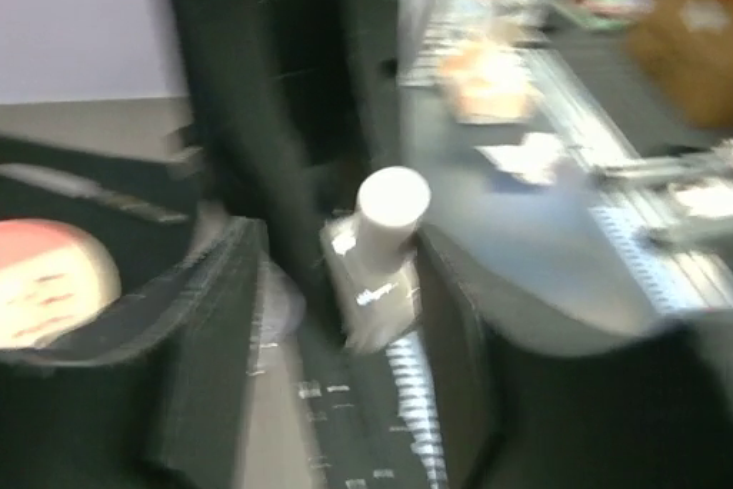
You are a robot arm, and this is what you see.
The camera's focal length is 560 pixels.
**What direction, left or right, puts the gripper in line with the white cap near (392, 205)?**
right

**Along the viewing direction, how far away is the white cap near (392, 205)? Roughly is fine.**
about 5in

